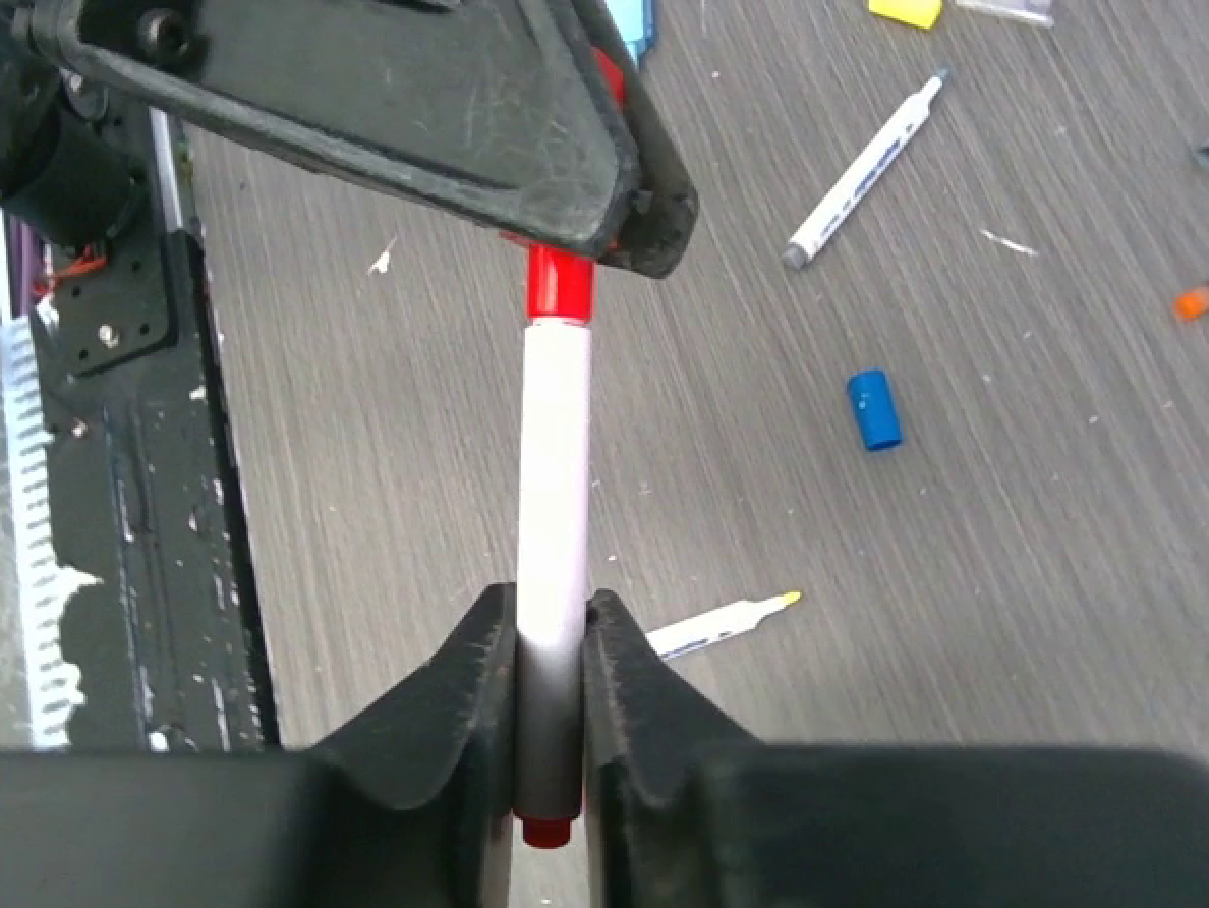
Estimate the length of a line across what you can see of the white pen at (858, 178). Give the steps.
True size: about 11.6 cm
Endpoints: (787, 266), (948, 69)
Size in pixels = sqrt((948 - 787)^2 + (266 - 69)^2) = 254 px
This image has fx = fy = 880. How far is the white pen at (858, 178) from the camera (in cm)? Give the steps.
Depth = focal length * true size / size in pixels = 880 * 11.6 / 254 = 40.2 cm
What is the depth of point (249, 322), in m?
0.467
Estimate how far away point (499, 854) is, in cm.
10.4
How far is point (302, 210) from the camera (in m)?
0.474
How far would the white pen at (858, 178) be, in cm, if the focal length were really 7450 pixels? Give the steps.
Depth = focal length * true size / size in pixels = 7450 * 11.6 / 254 = 340.2 cm
